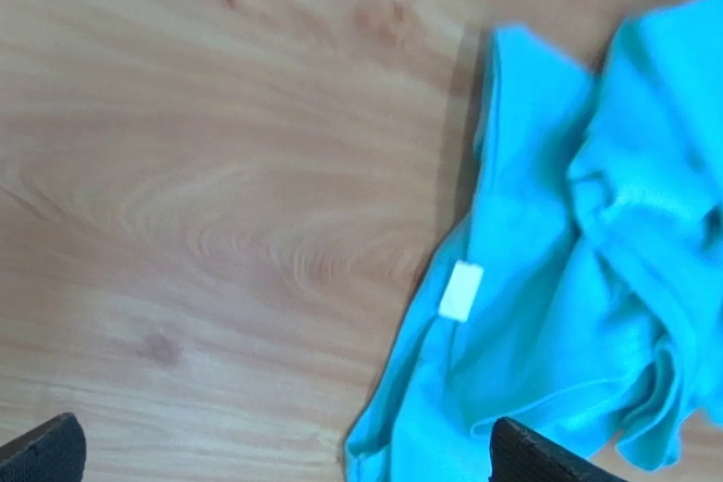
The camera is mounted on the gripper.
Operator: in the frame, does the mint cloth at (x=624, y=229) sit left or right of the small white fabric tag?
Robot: right
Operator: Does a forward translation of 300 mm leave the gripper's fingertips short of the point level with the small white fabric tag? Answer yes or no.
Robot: no
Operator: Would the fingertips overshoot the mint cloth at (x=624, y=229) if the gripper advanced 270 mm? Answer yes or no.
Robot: yes
